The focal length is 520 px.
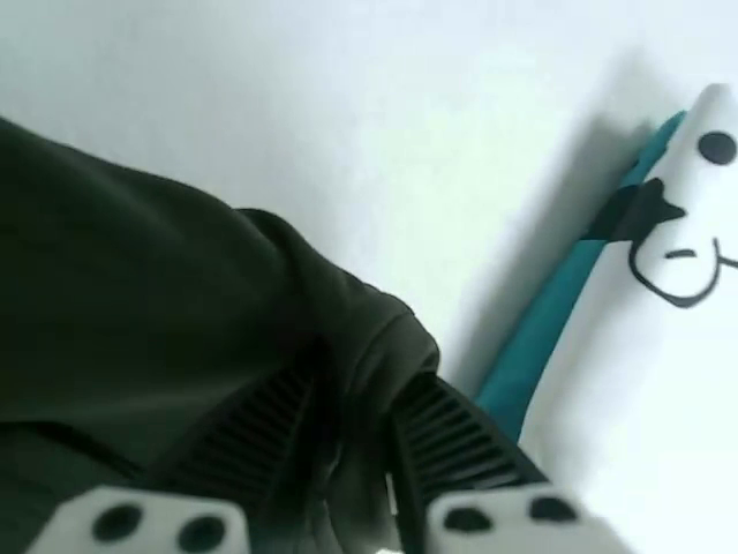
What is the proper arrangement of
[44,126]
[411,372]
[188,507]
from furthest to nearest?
[44,126], [411,372], [188,507]

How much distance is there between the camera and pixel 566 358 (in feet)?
0.514

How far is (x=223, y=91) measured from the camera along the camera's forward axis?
164 millimetres

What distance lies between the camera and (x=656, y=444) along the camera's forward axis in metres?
0.150

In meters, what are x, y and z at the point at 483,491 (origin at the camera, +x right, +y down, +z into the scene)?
(0.019, 0.034, 0.081)

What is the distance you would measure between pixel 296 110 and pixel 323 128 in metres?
0.010

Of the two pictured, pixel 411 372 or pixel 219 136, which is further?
pixel 219 136

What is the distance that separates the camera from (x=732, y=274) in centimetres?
15.3

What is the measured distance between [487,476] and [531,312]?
107 millimetres

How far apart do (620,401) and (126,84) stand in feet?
0.566

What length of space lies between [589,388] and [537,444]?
22mm

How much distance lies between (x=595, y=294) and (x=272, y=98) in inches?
4.61

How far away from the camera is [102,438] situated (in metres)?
0.158

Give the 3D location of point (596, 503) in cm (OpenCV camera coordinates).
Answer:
(6.5, 6.5, 14.7)

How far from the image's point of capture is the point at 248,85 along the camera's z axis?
0.165m

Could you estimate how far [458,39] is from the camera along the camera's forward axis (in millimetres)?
174

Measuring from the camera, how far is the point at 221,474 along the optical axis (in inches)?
3.37

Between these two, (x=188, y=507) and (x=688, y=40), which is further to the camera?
(x=688, y=40)

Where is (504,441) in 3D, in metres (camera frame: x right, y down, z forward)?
(0.025, 0.031, 0.094)

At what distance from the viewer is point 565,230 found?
0.613 ft

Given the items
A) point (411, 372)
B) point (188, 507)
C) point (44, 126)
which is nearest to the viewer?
point (188, 507)

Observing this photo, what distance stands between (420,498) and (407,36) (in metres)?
0.143
